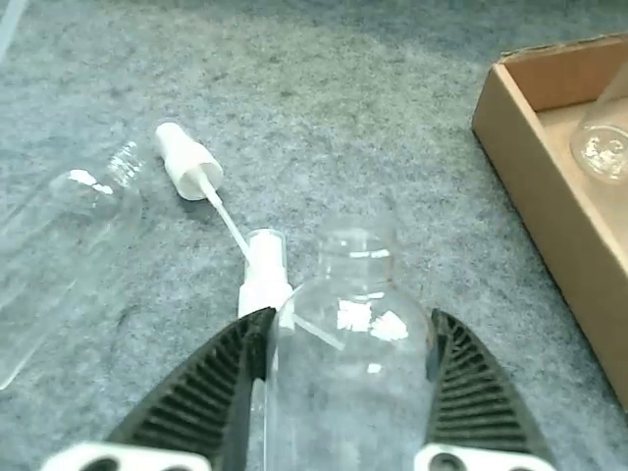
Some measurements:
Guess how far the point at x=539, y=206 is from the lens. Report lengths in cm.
20

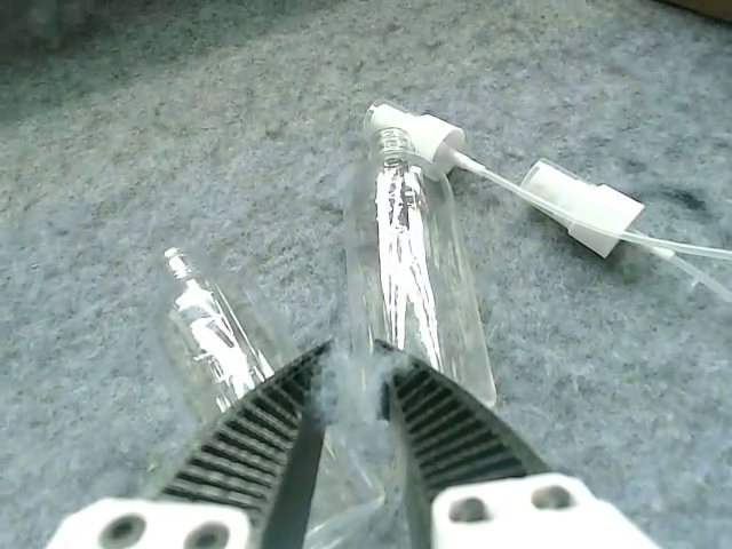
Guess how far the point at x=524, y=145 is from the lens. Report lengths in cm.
23

